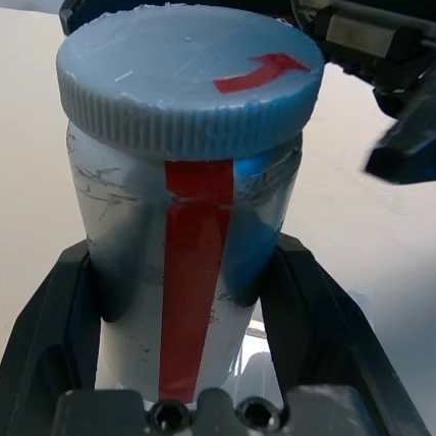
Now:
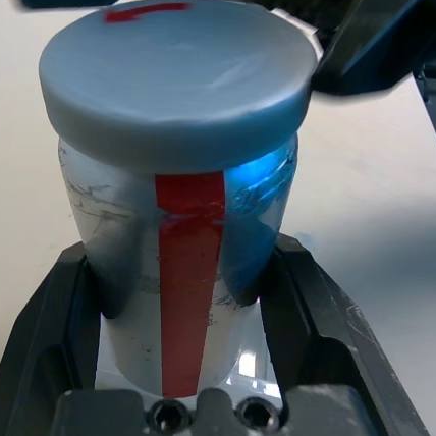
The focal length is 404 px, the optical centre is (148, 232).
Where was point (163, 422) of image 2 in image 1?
on the gripper
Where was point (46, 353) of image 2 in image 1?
on the gripper
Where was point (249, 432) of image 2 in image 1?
on the gripper
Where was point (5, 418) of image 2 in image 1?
on the gripper
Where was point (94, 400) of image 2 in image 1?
on the gripper
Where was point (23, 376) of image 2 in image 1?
on the gripper
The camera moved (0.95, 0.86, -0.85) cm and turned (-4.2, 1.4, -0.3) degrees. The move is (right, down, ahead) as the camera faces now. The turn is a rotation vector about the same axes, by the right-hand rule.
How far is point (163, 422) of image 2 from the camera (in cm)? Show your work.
Same point in image 1: it moves with the camera, so can't triangulate
Depth ~ 6.2 cm
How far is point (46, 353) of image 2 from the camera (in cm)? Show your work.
Same point in image 1: it moves with the camera, so can't triangulate
Depth ~ 7.7 cm
